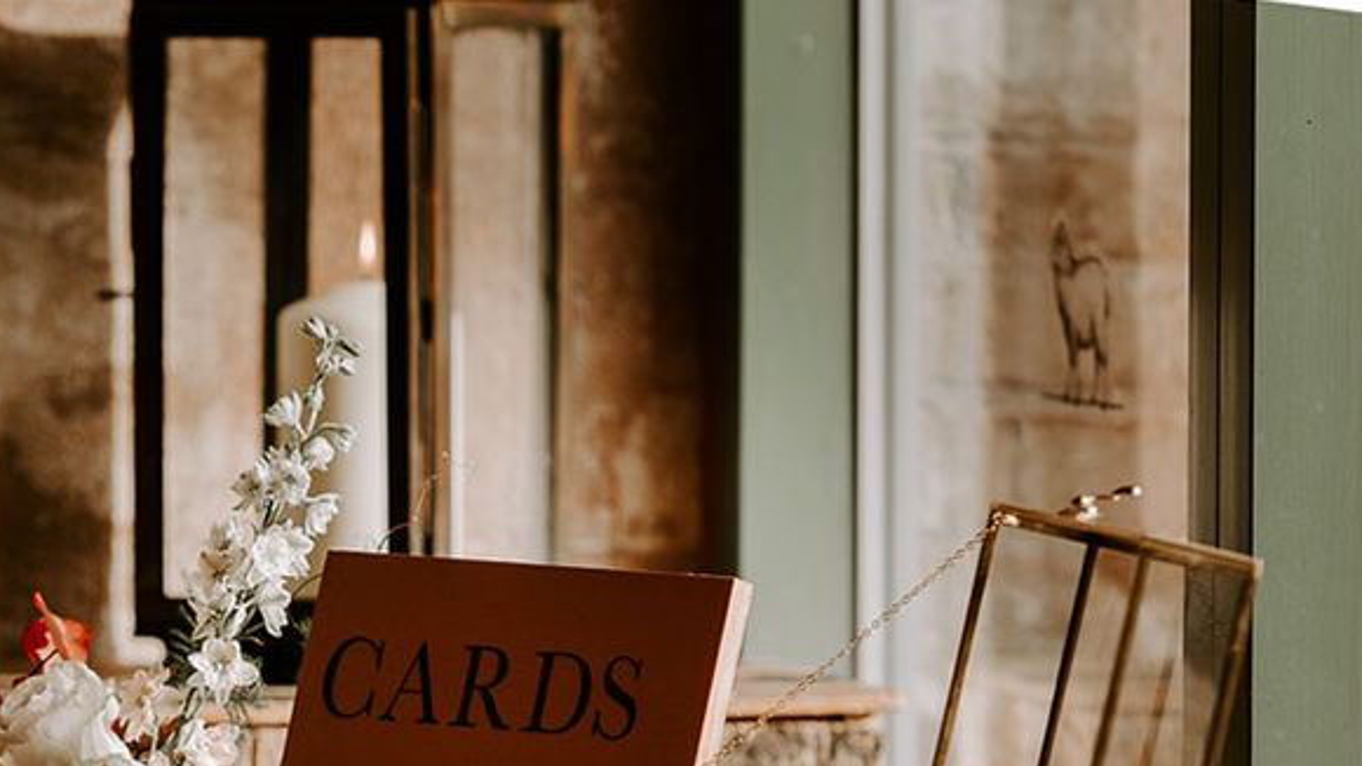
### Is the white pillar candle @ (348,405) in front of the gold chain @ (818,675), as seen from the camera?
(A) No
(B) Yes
A

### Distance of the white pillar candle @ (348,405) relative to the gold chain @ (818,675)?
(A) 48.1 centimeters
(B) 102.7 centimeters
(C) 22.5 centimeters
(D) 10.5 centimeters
B

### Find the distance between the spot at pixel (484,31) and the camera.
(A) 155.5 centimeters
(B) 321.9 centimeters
B

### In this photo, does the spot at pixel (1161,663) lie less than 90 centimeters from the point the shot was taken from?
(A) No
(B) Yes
A

